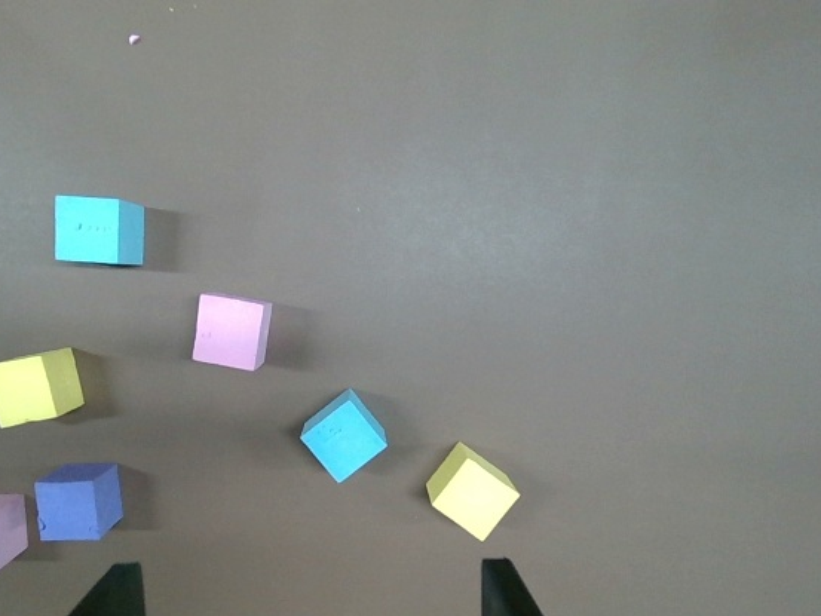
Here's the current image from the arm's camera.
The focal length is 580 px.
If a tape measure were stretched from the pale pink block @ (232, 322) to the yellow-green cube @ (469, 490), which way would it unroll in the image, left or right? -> Right
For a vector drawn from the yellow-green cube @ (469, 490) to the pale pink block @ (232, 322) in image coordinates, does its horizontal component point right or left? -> Left
